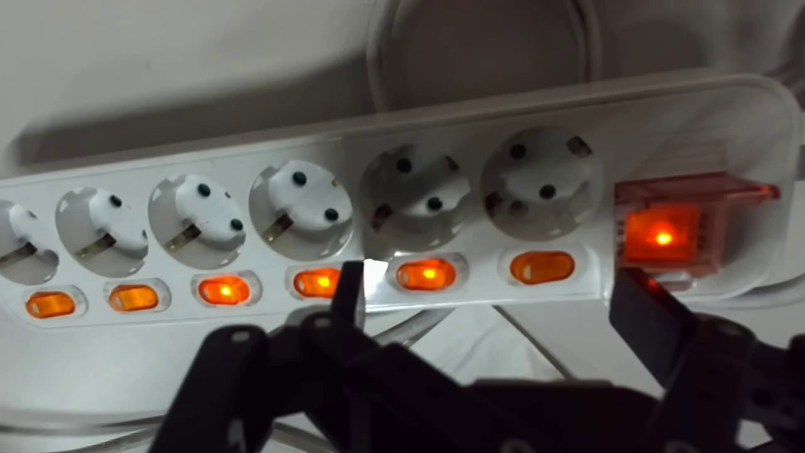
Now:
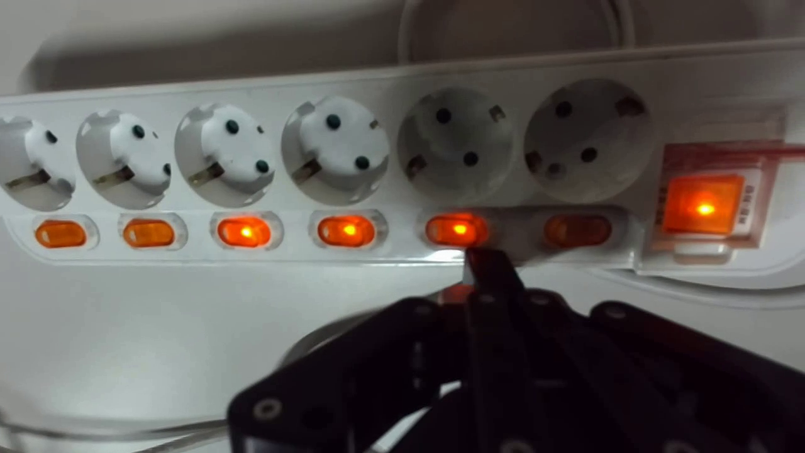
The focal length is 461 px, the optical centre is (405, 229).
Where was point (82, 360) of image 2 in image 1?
[34, 350]
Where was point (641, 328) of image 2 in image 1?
on the gripper
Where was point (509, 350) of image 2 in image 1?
on the gripper
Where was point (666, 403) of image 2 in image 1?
on the gripper
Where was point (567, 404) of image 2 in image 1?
on the gripper
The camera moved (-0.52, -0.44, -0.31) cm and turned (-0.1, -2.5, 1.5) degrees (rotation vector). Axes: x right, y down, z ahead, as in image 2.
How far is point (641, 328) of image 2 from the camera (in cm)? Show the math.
In image 1: it moves with the camera, so can't triangulate
Estimated depth: about 11.3 cm
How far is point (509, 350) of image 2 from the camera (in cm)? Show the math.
In image 1: it moves with the camera, so can't triangulate
Estimated depth: about 9.7 cm
